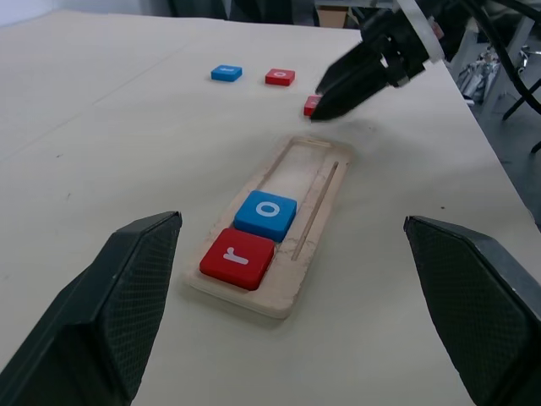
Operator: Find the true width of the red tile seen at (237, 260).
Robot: 1.3in
